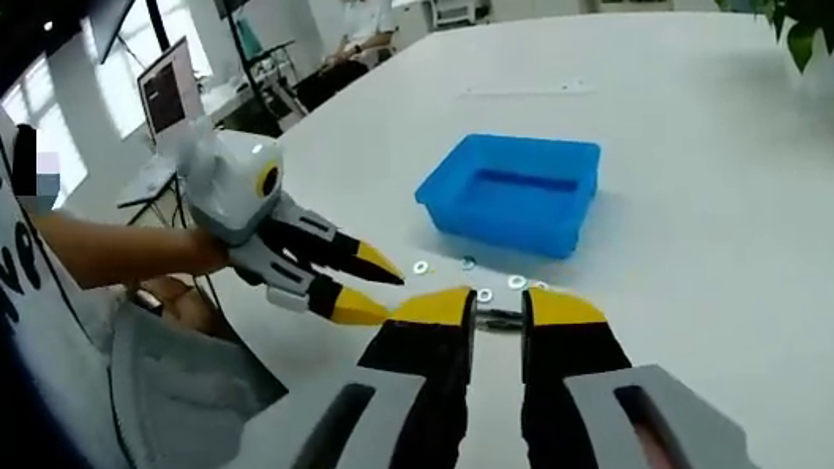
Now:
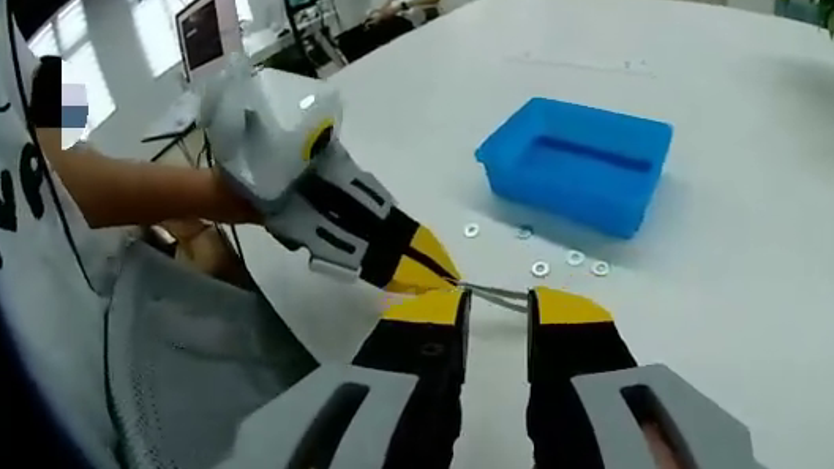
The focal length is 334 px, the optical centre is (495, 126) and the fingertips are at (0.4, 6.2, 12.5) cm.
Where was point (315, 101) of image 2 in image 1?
[262, 148]
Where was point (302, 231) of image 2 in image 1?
[259, 263]
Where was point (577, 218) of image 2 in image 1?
[515, 245]
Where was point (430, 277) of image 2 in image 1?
[371, 303]
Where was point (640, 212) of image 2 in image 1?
[574, 232]
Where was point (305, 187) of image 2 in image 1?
[262, 229]
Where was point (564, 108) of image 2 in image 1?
[497, 141]
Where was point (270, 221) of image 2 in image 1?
[233, 254]
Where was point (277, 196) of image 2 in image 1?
[242, 226]
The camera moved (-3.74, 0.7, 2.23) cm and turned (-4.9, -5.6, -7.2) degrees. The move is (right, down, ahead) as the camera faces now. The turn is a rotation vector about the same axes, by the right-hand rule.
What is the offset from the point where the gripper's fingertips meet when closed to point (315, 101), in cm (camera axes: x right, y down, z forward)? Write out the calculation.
In image 1: (262, 148)
Lens distortion: too large to triangulate
Depth by eye ≈ 15.5 cm
Right of the camera ≈ -9.4 cm
Down from the camera ≈ -1.3 cm
Offset = (right, down, depth) - fingertips = (-9.4, -1.3, 15.5) - (0.4, 6.2, 12.5) = (-9.8, -7.5, 3.0) cm
Between the fingers? no
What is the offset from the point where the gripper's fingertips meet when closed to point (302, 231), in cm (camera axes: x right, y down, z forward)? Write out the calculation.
In image 1: (259, 263)
Lens distortion: too large to triangulate
Depth by eye ≈ 16.9 cm
Right of the camera ≈ -11.6 cm
Down from the camera ≈ 6.3 cm
Offset = (right, down, depth) - fingertips = (-11.6, 6.3, 16.9) - (0.4, 6.2, 12.5) = (-12.0, 0.1, 4.4) cm
Between the fingers? no
